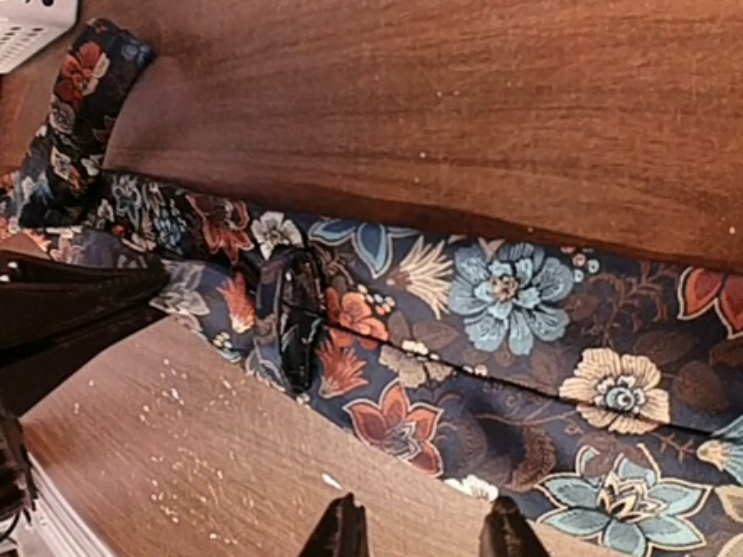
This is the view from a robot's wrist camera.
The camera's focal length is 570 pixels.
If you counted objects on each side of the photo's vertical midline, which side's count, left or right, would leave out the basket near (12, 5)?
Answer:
right
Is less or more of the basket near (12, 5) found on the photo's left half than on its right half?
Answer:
more
